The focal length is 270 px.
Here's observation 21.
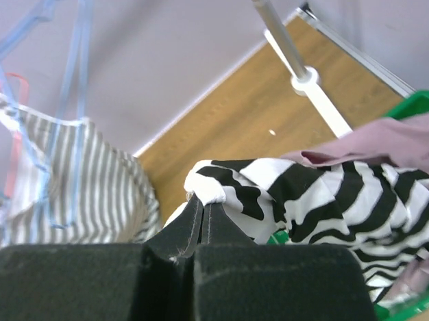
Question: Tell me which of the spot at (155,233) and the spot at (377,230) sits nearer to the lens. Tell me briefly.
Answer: Pretty sure it's the spot at (377,230).

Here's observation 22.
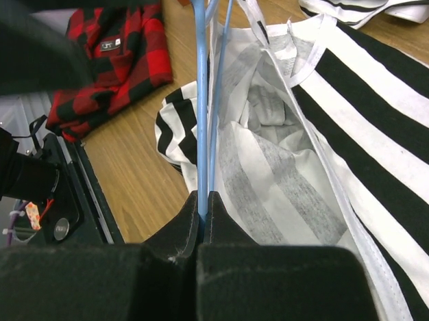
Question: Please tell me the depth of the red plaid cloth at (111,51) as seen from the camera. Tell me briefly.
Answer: Somewhere near 417 mm.

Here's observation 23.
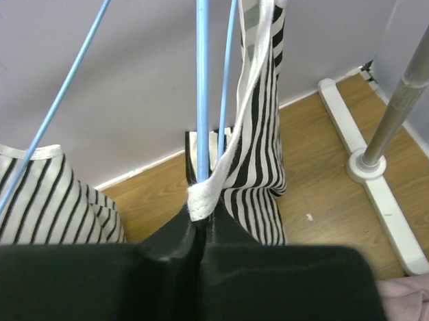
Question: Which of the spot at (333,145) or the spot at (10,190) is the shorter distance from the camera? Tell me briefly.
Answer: Looks like the spot at (10,190).

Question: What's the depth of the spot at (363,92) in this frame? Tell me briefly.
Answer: About 522 mm from the camera.

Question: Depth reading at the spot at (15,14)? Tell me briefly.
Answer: Depth: 273 mm.

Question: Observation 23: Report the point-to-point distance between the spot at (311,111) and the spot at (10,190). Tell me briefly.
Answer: Approximately 504 mm.

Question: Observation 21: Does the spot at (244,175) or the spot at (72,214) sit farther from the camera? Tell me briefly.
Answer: It would be the spot at (72,214).

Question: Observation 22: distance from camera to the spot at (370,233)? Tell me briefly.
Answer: Looks like 158 mm.

